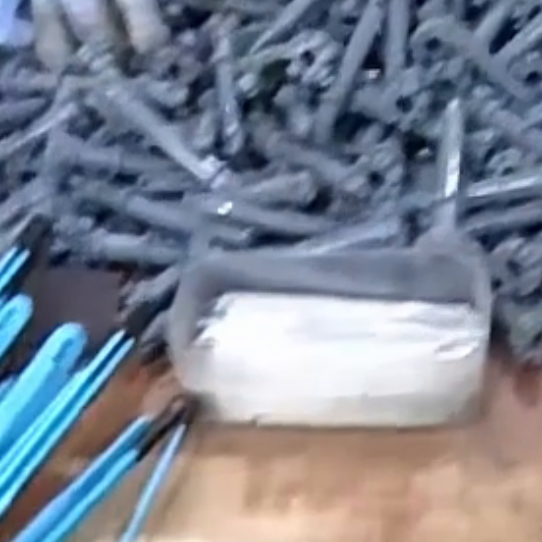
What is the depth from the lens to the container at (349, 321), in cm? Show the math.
Edges: (166, 331), (490, 331)
Actual span across the view ≈ 12.4 cm
Span in the image = 490 − 166 = 324 px
Focal length ≈ 1150 px
Depth = focal length × actual span ÷ span in the image = 1150 × 12.4 ÷ 324 = 44.0 cm
